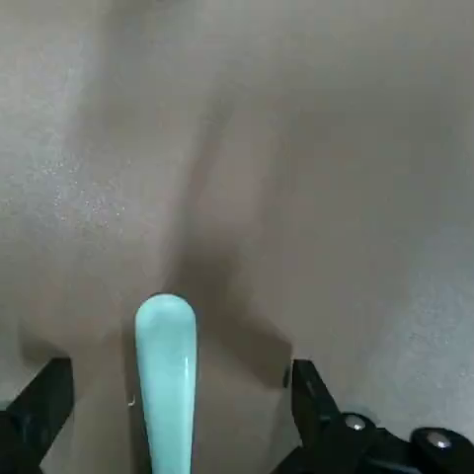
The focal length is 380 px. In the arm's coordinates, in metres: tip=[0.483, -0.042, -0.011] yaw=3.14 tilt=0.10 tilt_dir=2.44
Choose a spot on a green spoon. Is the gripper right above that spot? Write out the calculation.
Green spoon: pixel (168, 380)
Going straight down, the gripper lands at: (184, 366)
Gap right in the image: about -0.006 m
Gap up in the image: about 0.004 m
Image right, in the arm's axes = (cos(yaw), sin(yaw)) = (cos(3.14), sin(3.14)) = (-1.000, 0.002)
Image up, in the arm's axes = (-sin(yaw), cos(yaw)) = (-0.002, -1.000)
Move = gap right * image right + gap up * image up = -0.006 * (-1.000, 0.002) + 0.004 * (-0.002, -1.000) = (0.006, -0.004) m
New position = tip + move = (0.483, -0.042) + (0.006, -0.004) = (0.489, -0.046) m
Distance to move = sqrt(0.006^2 + (-0.004)^2) = 0.007 m
Lined up (within 0.02 m)? 0.007 < 0.02, so yes
